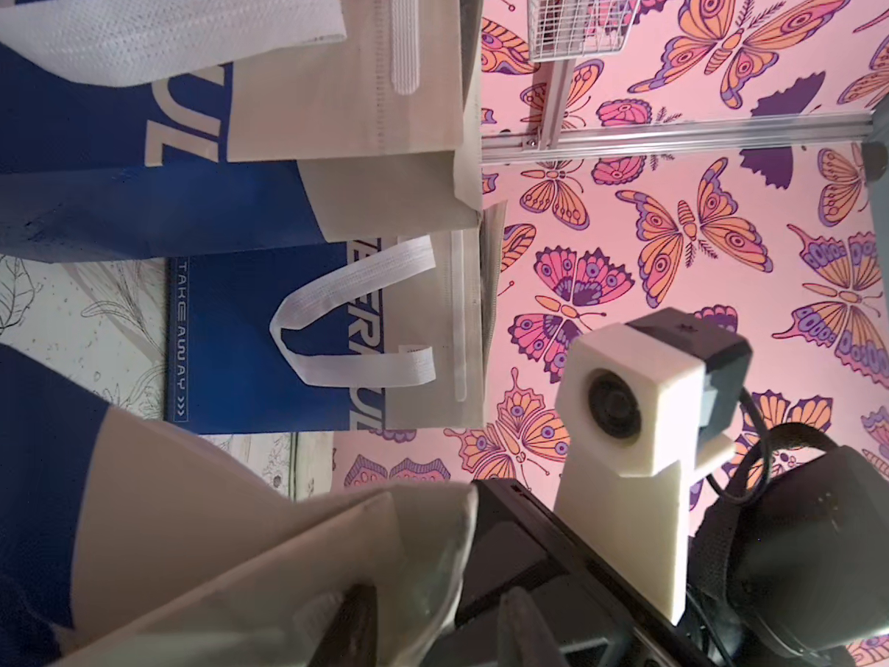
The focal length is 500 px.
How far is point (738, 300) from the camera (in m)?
0.811
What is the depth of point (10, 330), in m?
0.289
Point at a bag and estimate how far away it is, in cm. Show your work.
Pixel: (331, 336)
Endpoints: (169, 341), (482, 327)
Size in pixels = √((482 − 169)² + (341 − 327)²) = 313 px
Actual size ≈ 26.8 cm
Distance from the camera = focal length × actual size / size in pixels = 500 × 26.8 / 313 = 42.8 cm
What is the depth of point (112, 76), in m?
0.175
